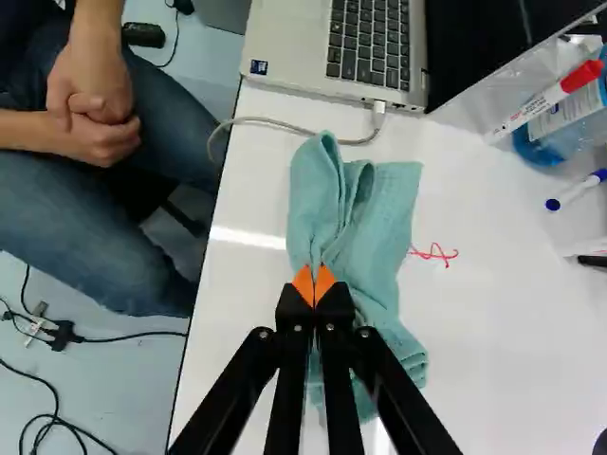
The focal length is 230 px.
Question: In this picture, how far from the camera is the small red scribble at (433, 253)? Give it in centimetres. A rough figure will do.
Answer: 26

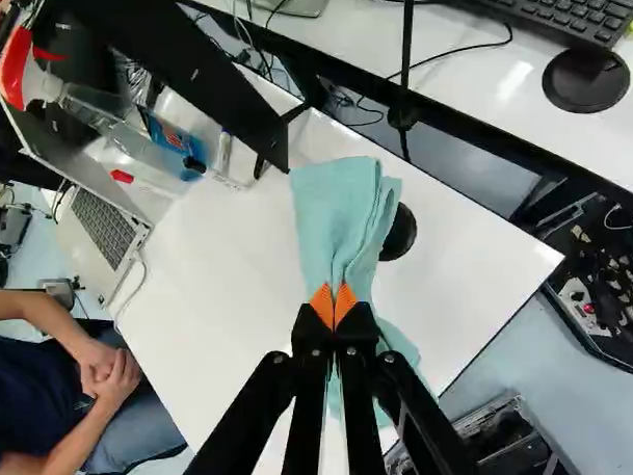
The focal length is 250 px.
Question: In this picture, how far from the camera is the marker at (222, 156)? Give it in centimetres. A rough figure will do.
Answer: 49

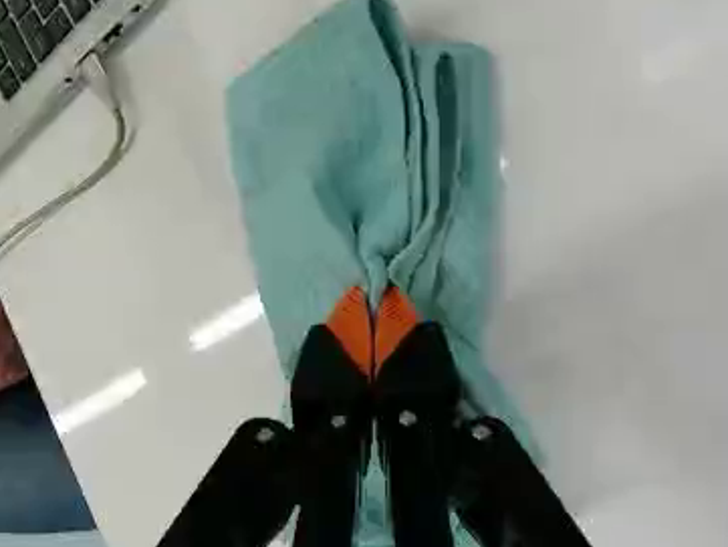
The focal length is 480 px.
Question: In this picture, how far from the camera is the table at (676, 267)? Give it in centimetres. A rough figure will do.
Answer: 19

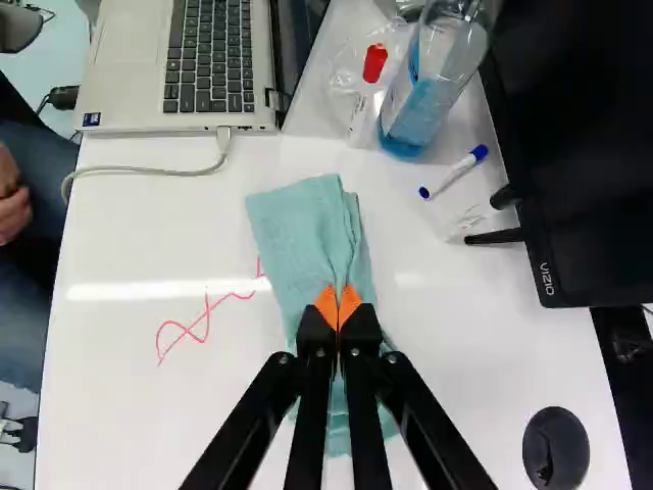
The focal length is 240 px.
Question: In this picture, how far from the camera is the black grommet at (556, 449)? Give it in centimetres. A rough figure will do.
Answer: 26

